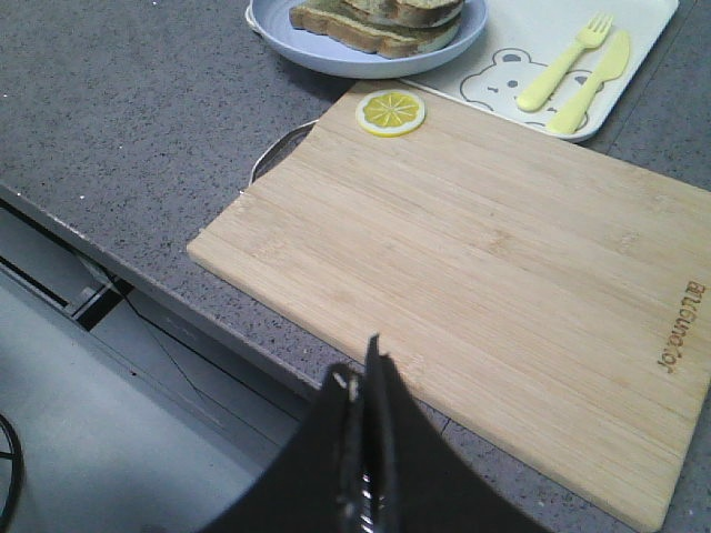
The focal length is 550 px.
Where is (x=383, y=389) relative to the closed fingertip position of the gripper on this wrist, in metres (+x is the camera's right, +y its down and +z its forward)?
(0.003, -0.008, -0.019)

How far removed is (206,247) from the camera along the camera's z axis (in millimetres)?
393

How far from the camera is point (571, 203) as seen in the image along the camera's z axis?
0.394 metres

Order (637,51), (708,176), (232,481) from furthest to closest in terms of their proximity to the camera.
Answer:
(232,481)
(637,51)
(708,176)

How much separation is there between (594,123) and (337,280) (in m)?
0.254

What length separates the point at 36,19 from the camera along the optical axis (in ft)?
2.040

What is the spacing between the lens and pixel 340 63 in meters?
0.456

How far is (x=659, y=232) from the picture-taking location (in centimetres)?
37.3

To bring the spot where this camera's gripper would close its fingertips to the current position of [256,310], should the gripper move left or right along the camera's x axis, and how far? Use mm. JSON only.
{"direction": "left", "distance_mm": 69}

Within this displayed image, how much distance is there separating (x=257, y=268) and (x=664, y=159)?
0.329 meters

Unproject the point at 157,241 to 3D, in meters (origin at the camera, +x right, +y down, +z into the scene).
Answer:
(-0.149, -0.009, 0.419)

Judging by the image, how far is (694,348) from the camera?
32.3 centimetres

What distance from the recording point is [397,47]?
0.485 meters

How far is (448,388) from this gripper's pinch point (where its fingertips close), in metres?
0.215

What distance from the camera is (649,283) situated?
350 mm

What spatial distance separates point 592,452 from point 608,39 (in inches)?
15.92

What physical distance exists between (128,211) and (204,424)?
86.6 centimetres

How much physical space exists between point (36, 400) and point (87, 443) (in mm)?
180

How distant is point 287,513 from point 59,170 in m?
0.484

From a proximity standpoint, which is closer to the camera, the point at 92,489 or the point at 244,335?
the point at 244,335

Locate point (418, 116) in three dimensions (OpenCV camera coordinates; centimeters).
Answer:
(5.5, -11.4, 45.5)

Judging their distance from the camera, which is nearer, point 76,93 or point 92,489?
point 76,93

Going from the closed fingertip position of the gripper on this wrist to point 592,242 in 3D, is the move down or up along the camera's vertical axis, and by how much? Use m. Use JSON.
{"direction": "up", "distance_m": 0.039}

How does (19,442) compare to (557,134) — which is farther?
(19,442)

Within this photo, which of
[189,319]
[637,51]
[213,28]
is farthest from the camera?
[213,28]

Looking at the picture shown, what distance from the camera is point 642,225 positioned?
1.238ft

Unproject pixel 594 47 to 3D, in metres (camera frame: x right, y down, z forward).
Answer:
(0.226, -0.193, 0.515)
